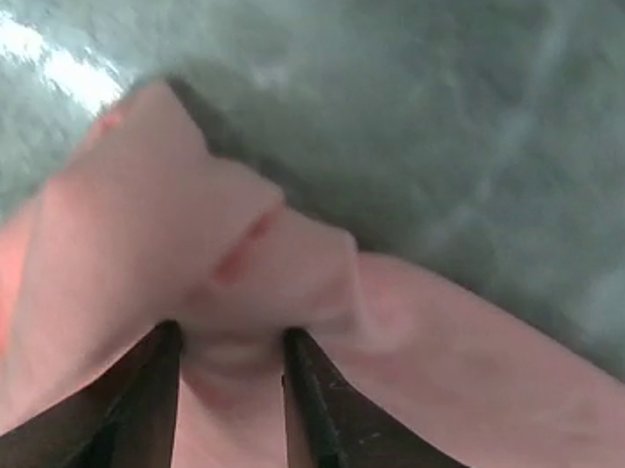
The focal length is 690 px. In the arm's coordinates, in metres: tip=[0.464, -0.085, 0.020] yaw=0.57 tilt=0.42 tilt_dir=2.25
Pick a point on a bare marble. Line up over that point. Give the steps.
Bare marble: at (525, 57)
Spot straight below the gripper: (231, 335)
Error right in the picture: about 0.052 m
Error up in the picture: about 0.061 m
Picture right, in the arm's axes = (cos(yaw), sin(yaw)) = (cos(0.57), sin(0.57)) = (0.842, 0.540)
Picture up, in the arm's axes = (-sin(yaw), cos(yaw)) = (-0.540, 0.842)
Move = error right * picture right + error up * picture up = 0.052 * (0.842, 0.540) + 0.061 * (-0.540, 0.842) = (0.011, 0.079) m
Goal = tip + move = (0.464, -0.085) + (0.011, 0.079) = (0.475, -0.006) m
Length of the move = sqrt(0.011^2 + 0.079^2) = 0.080 m
Lined up to begin with (within 0.02 m)? 0.080 >= 0.02, so no
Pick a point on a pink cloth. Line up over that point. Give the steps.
Pink cloth: at (152, 229)
Spot straight below the gripper: (231, 335)
Error right in the picture: about -0.015 m
Error up in the picture: about 0.026 m
Picture right, in the arm's axes = (cos(yaw), sin(yaw)) = (cos(0.57), sin(0.57)) = (0.842, 0.540)
Picture up, in the arm's axes = (-sin(yaw), cos(yaw)) = (-0.540, 0.842)
Move = error right * picture right + error up * picture up = -0.015 * (0.842, 0.540) + 0.026 * (-0.540, 0.842) = (-0.027, 0.014) m
Goal = tip + move = (0.464, -0.085) + (-0.027, 0.014) = (0.437, -0.071) m
Length of the move = sqrt((-0.027)^2 + 0.014^2) = 0.030 m
Lined up to begin with (within 0.02 m)? 0.030 >= 0.02, so no
